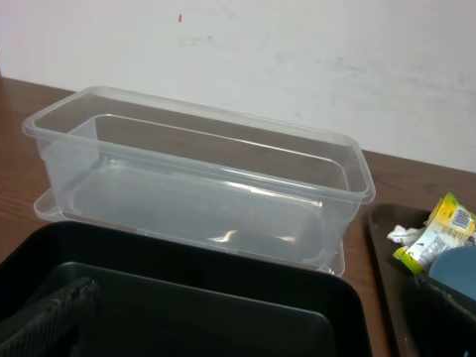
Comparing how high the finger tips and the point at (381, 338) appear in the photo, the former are higher.
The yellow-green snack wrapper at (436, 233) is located 0.33 meters from the end effector's fingertips.
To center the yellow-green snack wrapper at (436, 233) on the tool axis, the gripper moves 0.20 meters to the right and 0.13 meters down.
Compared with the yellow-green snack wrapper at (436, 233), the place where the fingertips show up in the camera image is lower.
